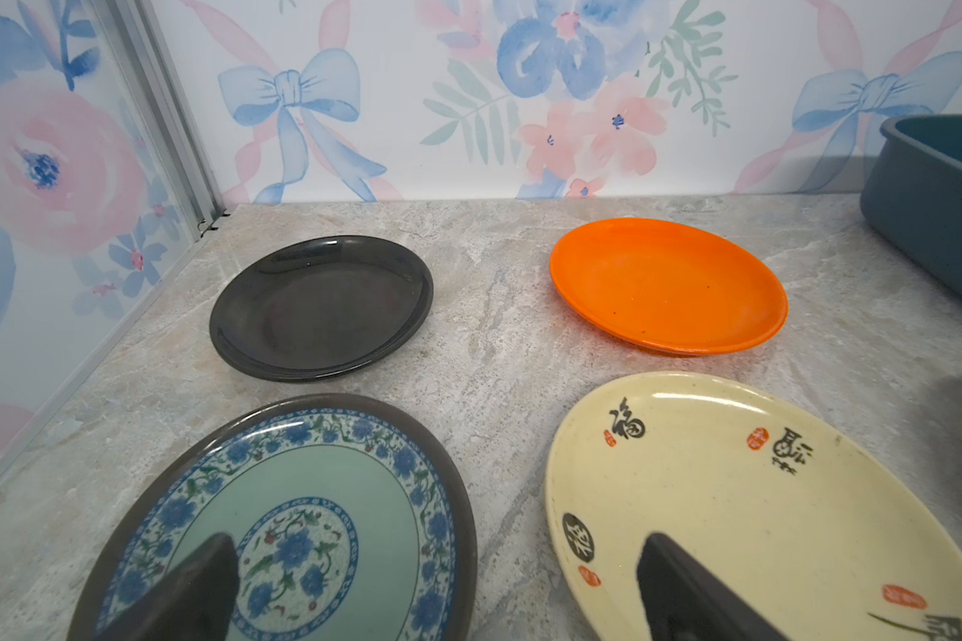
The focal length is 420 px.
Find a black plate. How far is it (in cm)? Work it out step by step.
Position in the image: (320, 307)
Opposite edges: (210, 334), (432, 281)
Span in the image = sqrt((432 - 210)**2 + (334 - 281)**2) = 228 px
Real span ~ 14.7 cm
Depth = focal length * real span / span in the image = 420 * 14.7 / 228 = 27.1 cm
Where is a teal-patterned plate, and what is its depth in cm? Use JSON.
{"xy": [308, 514], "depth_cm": 19.5}
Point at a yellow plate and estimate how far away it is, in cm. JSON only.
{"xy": [760, 514], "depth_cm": 18.9}
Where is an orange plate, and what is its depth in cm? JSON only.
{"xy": [668, 284], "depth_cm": 31.1}
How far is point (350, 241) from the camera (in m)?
0.34
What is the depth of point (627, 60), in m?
0.39
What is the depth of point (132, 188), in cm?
39.7
